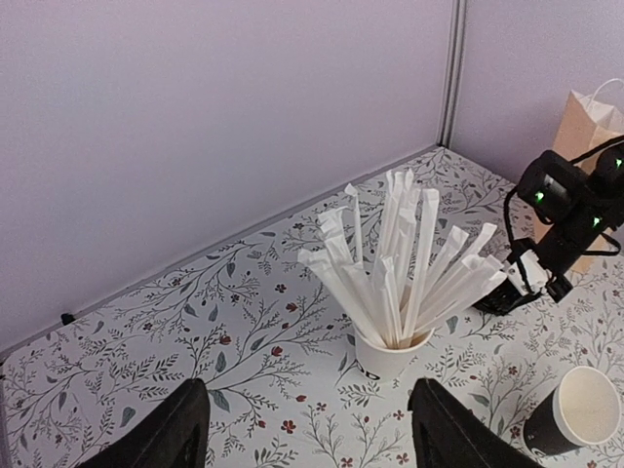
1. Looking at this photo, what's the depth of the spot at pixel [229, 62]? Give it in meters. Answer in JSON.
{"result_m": 0.439}
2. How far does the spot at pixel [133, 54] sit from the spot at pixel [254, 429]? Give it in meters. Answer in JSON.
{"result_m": 0.489}
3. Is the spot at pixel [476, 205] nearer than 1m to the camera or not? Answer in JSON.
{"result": true}
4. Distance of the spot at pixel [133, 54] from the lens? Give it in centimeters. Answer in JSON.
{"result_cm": 35.0}
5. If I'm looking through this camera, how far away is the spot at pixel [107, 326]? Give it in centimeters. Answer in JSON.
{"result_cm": 44.3}
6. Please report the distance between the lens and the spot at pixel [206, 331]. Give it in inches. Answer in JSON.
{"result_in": 17.4}
